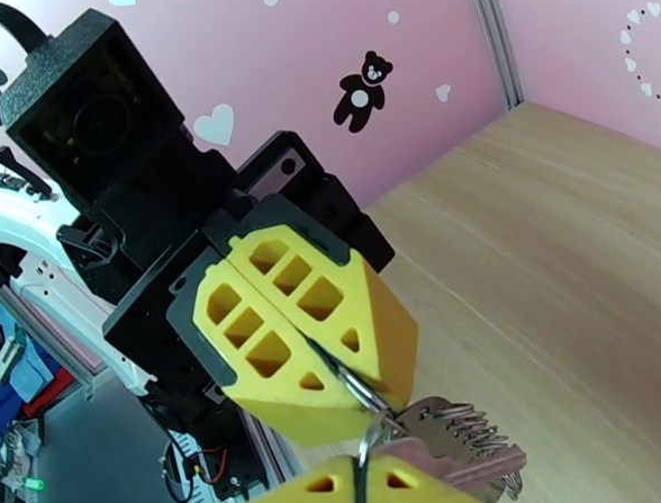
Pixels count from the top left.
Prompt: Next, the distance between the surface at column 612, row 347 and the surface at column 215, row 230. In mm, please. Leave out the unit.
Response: 451

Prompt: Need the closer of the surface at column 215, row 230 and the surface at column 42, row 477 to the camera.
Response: surface at column 215, row 230

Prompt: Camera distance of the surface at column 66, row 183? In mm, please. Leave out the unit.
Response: 121

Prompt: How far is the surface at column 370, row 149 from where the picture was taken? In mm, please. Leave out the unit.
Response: 842

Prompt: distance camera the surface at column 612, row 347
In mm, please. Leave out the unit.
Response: 431

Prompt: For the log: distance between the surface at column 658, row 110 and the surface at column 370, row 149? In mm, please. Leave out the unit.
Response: 514

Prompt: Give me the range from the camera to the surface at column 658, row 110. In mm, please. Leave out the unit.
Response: 585

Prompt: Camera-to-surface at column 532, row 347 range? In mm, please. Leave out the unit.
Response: 480

